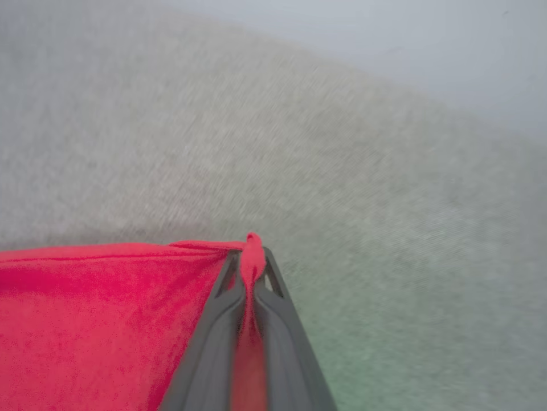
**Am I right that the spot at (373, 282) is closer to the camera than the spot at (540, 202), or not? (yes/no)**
Yes.

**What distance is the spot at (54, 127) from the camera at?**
About 17.4 centimeters.

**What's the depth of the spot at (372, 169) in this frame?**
About 18.0 centimeters.

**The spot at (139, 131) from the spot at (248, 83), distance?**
About 8.2 centimeters.

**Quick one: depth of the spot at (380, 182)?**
About 17.7 centimeters.

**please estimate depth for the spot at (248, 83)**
About 19.7 centimeters.

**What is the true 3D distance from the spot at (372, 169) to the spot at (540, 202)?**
About 10.4 centimeters.

